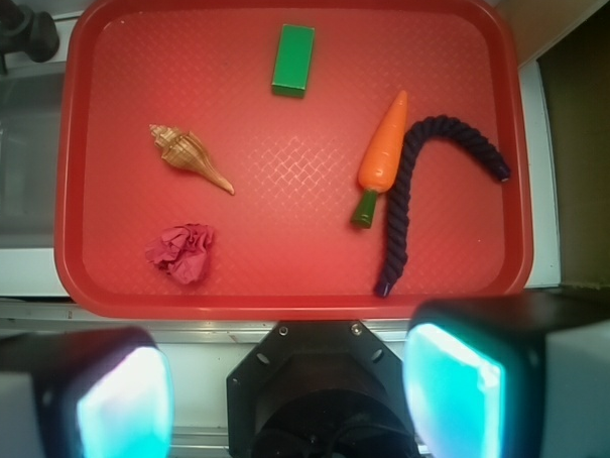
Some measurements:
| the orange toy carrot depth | 27 centimetres. |
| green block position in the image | [293, 59] |
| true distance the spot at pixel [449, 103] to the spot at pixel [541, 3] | 11 centimetres. |
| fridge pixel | No fridge in view. |
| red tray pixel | [287, 289] |
